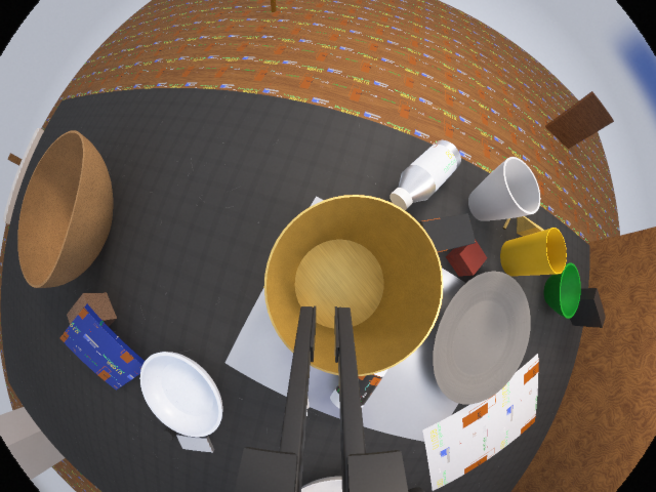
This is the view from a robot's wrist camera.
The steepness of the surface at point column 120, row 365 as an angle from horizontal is 31 degrees.
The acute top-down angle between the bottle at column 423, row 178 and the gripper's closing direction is 44 degrees.
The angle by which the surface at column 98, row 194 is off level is 78 degrees.
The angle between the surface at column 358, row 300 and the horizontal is 0 degrees.
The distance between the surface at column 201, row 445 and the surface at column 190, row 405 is 8.1cm.
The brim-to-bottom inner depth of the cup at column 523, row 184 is 10.2cm.
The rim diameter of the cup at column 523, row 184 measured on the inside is 8.0cm.
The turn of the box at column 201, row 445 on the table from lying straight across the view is 10 degrees.
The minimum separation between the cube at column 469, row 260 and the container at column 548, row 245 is 7.0cm.
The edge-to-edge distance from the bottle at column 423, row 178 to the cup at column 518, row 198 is 4.5cm.
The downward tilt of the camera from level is 81 degrees.
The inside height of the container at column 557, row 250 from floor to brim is 9.8cm.
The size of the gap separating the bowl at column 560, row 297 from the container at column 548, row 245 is 7.0cm.
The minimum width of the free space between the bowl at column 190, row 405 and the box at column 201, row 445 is 2.8cm.
